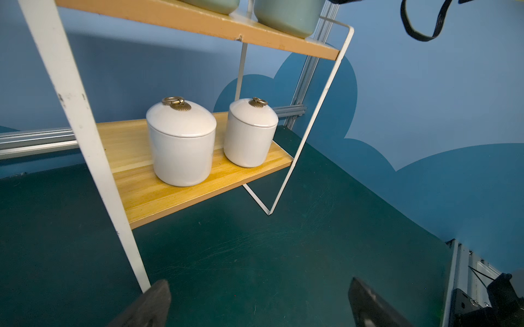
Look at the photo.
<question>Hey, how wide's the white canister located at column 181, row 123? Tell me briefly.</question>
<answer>Just about 2.7in.</answer>
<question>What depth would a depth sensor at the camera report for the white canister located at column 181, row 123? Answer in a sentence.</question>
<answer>The camera is 7.4in from the white canister located at column 181, row 123.</answer>
